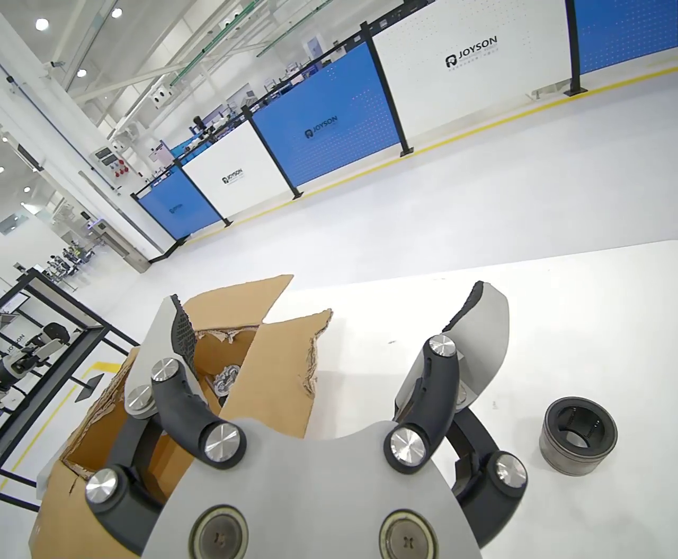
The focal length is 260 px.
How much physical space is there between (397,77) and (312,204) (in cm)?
146.7

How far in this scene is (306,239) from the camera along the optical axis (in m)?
2.352

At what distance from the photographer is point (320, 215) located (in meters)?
2.586

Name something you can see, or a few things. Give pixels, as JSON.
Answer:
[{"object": "metal ring", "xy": [578, 444]}]

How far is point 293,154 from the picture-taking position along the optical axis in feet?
9.806

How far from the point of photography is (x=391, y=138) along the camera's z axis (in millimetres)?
2574

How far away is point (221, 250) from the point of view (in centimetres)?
330.5

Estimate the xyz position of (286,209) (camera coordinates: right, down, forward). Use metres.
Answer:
(-0.471, -0.825, 3.206)

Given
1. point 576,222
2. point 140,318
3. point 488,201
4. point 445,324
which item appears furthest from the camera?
point 140,318

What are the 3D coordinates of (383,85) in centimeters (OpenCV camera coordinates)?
(56.3, -177.0, 225.9)

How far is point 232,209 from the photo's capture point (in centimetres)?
379.2

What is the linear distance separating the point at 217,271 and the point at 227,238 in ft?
2.877

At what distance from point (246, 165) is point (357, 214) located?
1866mm

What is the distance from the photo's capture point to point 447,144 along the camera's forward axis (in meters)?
2.290

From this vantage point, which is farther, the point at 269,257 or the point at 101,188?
the point at 101,188

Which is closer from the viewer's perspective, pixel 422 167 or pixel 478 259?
pixel 478 259

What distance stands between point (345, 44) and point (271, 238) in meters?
1.941

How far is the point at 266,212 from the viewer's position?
11.684 feet
